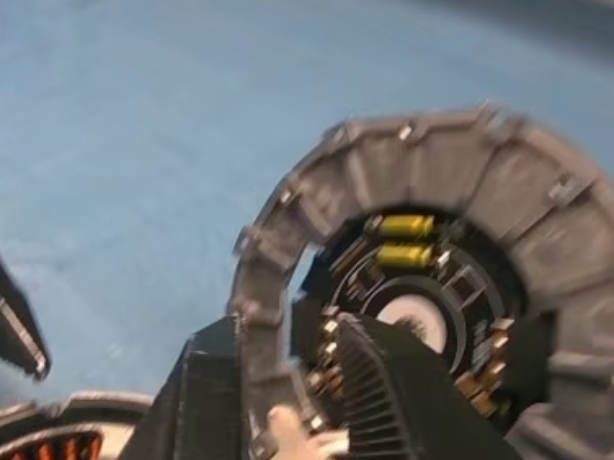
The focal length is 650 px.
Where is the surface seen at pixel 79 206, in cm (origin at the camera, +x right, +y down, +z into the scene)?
(-11.5, -1.2, 31.5)

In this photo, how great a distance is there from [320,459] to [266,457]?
0.054 ft

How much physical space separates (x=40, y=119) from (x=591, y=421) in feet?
1.147

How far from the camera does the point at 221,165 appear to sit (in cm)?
35.5

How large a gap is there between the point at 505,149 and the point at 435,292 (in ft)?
0.103

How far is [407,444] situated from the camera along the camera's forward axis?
7.0 centimetres

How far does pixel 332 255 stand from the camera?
14.5cm

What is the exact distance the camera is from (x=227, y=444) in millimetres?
66

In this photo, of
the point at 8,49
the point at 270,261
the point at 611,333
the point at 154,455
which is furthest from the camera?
the point at 8,49

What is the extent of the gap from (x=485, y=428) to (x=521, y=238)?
0.060 meters

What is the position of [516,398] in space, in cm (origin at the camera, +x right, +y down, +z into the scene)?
(3.9, 3.2, 12.5)

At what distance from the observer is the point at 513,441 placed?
121 millimetres

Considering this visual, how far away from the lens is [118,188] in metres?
0.330

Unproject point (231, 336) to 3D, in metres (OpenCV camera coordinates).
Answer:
(-0.011, 0.015, 0.089)

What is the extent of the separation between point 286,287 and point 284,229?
0.014 m

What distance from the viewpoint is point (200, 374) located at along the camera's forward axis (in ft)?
0.251

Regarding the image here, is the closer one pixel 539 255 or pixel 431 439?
pixel 431 439

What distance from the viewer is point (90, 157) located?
35.2 centimetres

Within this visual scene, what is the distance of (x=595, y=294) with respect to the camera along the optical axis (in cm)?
12.1

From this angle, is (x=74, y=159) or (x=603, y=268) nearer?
(x=603, y=268)

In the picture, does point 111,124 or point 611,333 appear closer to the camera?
point 611,333

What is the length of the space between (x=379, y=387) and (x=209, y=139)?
31.2cm

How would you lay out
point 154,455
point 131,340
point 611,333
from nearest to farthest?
point 154,455
point 611,333
point 131,340
